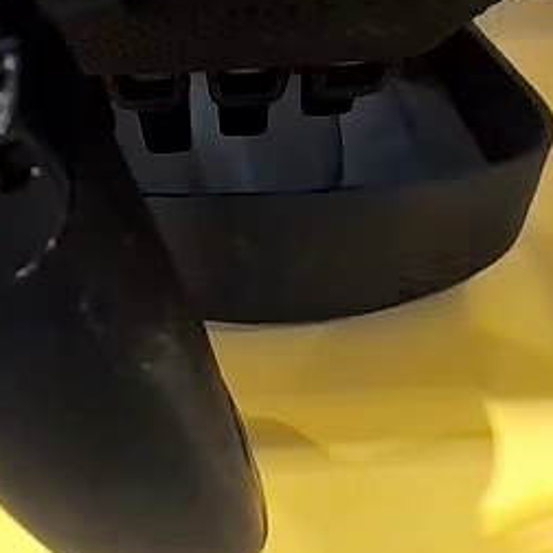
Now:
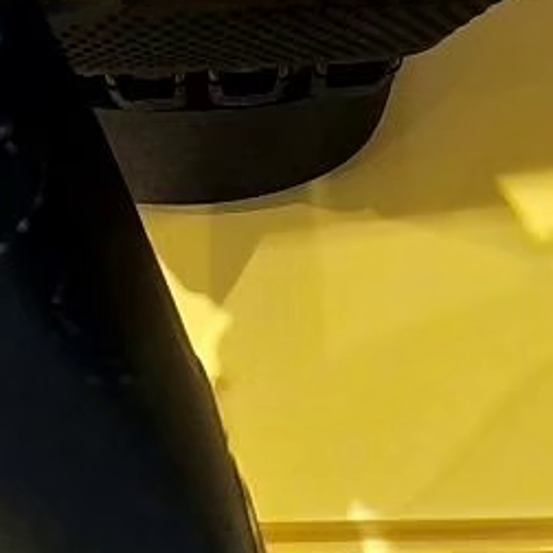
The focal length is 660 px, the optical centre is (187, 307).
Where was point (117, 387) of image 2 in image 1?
on the gripper
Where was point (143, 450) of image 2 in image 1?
on the gripper
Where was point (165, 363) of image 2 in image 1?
on the gripper
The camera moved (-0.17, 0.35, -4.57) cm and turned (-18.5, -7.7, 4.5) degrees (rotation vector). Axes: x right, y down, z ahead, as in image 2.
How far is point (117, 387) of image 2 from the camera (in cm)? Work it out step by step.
Match in image 1: it moves with the camera, so can't triangulate
Depth by eye ~ 6.2 cm
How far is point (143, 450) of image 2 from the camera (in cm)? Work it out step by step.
Match in image 1: it moves with the camera, so can't triangulate
Depth by eye ~ 6.6 cm
